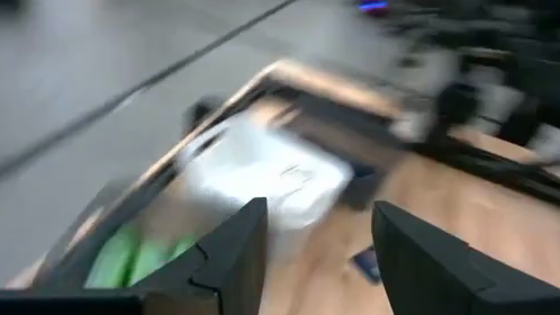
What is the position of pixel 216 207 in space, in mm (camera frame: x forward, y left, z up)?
(417, 72, -57)

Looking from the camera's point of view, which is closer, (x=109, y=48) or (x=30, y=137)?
(x=30, y=137)

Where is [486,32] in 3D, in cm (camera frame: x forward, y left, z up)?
(41.4, -24.1, 14.6)

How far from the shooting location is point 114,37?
2580mm

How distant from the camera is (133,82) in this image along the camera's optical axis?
2185 millimetres

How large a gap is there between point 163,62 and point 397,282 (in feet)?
8.410

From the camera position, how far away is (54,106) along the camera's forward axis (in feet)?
6.241

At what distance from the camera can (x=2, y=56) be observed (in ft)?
7.130

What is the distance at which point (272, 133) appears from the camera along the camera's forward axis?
1.776 ft

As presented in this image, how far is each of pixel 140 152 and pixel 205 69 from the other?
91.5 cm

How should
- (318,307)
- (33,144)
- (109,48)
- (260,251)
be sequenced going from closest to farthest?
(260,251) < (318,307) < (33,144) < (109,48)

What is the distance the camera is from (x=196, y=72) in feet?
7.862

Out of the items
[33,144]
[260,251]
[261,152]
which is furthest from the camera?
[33,144]

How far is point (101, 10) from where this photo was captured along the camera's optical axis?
288.4cm

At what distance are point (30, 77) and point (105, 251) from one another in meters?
2.142

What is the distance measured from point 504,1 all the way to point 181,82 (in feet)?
6.642

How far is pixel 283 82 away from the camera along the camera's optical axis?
79.2 cm

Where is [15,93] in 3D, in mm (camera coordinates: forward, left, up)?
(1929, 1398, 336)

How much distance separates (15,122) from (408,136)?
73.45 inches

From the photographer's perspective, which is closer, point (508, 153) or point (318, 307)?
point (318, 307)

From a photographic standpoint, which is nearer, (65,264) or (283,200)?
(65,264)

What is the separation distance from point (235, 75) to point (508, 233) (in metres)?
2.100

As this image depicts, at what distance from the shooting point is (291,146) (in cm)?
52.4
